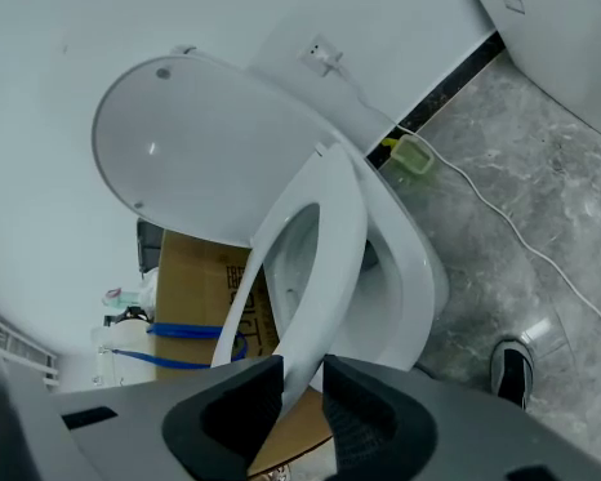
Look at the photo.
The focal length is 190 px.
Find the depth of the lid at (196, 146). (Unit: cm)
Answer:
31.4 cm.
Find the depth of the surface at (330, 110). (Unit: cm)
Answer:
54.3 cm.
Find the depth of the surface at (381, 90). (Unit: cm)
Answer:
51.5 cm.
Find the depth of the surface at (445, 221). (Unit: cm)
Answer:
52.9 cm.
